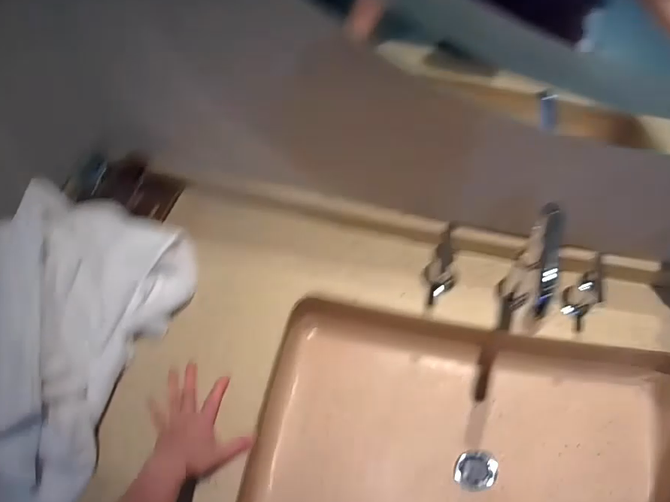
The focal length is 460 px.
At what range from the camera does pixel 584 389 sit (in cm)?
62.2

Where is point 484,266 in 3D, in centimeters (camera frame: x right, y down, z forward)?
(21.1, 2.3, 63.0)

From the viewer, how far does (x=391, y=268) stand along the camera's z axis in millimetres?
631

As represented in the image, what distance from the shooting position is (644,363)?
615 millimetres

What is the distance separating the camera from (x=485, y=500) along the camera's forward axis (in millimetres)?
564

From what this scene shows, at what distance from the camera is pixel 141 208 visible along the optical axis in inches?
28.07

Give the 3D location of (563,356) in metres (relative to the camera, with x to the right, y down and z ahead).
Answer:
(0.351, 0.178, 0.657)

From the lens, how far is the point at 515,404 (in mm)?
626

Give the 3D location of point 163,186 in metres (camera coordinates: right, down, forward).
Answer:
(-0.277, -0.090, 0.693)

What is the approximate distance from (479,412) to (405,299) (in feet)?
0.678

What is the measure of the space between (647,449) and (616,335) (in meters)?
0.207

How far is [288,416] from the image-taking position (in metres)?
0.638

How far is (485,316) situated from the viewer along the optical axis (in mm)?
596

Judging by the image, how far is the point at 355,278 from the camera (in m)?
0.637
